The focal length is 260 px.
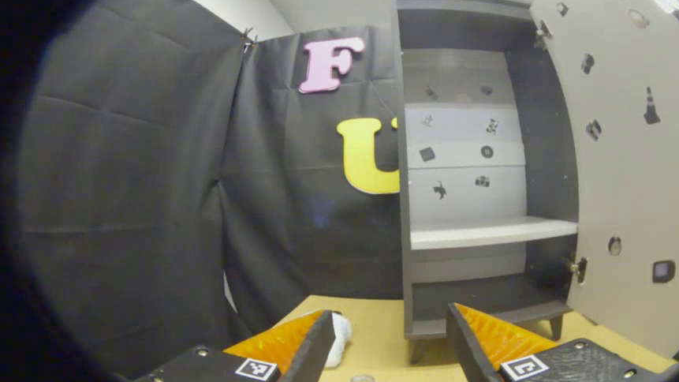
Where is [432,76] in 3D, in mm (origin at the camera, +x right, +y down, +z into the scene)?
(280, -418, 684)

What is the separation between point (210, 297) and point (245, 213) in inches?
16.36

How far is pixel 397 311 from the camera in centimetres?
73.2

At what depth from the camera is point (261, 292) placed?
947mm

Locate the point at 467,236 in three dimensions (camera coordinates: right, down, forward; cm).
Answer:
(23.0, 9.7, 41.0)

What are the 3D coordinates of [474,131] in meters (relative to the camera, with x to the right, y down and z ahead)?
(0.390, -0.202, 0.643)

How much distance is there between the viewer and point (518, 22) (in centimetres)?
37.3

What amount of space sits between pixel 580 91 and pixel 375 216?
75.2cm

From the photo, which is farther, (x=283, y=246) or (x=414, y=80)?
(x=283, y=246)

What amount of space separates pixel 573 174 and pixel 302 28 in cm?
277.7

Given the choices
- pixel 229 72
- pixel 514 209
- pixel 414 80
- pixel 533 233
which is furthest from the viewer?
pixel 229 72

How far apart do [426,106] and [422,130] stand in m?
0.092

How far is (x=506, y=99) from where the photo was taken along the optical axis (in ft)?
2.016

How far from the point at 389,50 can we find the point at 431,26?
1.603ft

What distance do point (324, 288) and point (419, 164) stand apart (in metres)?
0.638

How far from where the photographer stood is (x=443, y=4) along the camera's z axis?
0.400 m

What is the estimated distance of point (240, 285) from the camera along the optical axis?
959mm

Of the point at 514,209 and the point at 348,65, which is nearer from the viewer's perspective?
the point at 514,209

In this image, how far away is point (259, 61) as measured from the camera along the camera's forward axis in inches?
42.07

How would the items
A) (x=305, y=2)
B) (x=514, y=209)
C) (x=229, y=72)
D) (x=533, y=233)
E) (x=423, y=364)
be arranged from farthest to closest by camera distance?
(x=305, y=2) > (x=229, y=72) > (x=514, y=209) > (x=423, y=364) > (x=533, y=233)

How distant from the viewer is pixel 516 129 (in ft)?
1.981

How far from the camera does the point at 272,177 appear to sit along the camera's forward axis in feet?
3.154

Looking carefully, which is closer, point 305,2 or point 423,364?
point 423,364
